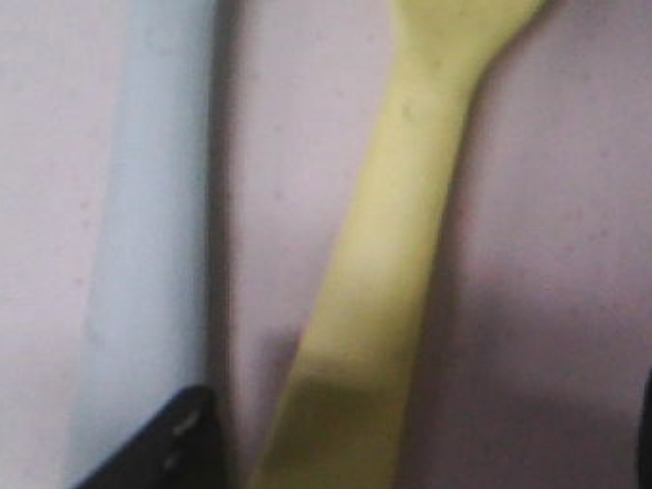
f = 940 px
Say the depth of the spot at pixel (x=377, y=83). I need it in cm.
About 13.4 cm from the camera.
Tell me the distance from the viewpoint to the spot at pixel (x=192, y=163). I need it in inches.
Looks like 5.2 in.
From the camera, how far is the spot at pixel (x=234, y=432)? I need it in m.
Looks like 0.136 m.
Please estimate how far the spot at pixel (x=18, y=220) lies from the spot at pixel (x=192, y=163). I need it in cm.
They're about 2.9 cm apart.
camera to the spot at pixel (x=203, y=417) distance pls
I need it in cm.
Estimated at 10.6 cm.
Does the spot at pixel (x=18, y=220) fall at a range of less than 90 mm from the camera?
no
